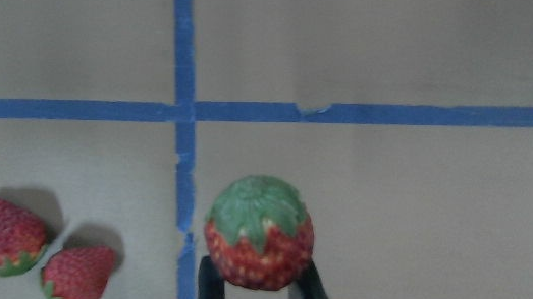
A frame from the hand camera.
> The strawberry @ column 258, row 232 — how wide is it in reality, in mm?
30
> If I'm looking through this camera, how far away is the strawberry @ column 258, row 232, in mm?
125
